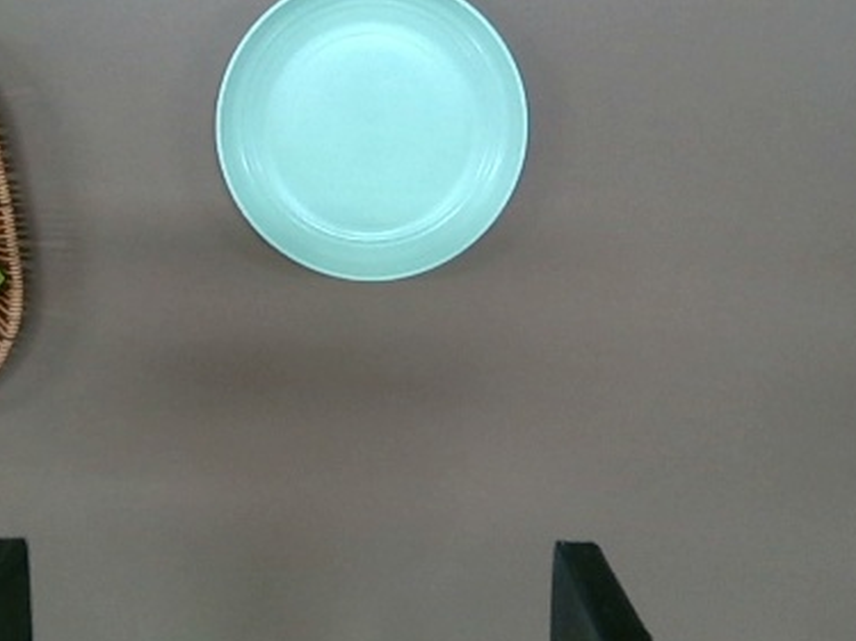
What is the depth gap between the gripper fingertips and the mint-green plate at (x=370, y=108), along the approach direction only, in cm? 42.5 centimeters ahead.
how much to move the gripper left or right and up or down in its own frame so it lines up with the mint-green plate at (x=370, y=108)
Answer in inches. Move 0.9 inches right and 4.0 inches up.
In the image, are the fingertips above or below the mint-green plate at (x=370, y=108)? The fingertips appear below the mint-green plate at (x=370, y=108) in the image.
